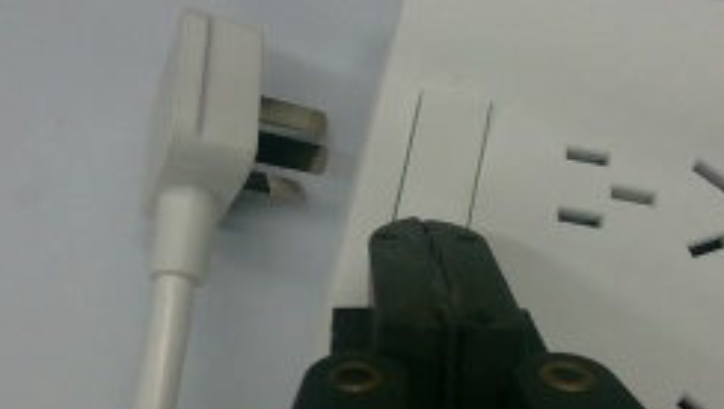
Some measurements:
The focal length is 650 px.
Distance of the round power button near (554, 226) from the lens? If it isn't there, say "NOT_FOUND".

NOT_FOUND

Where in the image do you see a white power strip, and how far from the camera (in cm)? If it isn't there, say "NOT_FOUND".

(627, 90), 13.0 cm

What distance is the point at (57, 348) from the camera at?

13.8 cm.

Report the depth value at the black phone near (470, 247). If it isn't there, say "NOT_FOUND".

NOT_FOUND

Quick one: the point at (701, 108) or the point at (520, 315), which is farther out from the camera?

The point at (701, 108).

